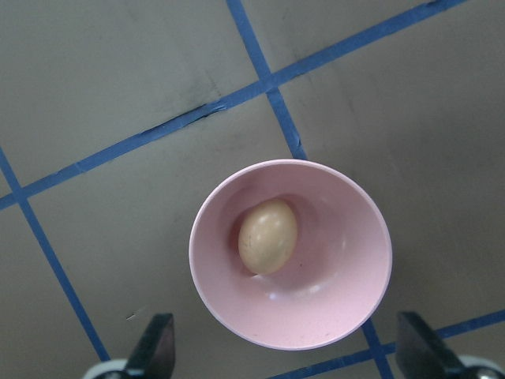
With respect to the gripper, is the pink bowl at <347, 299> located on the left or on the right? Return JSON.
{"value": "right"}
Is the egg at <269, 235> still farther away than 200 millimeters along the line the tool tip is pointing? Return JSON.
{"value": false}
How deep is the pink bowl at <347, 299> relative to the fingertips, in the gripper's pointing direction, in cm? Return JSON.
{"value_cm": 10.0}
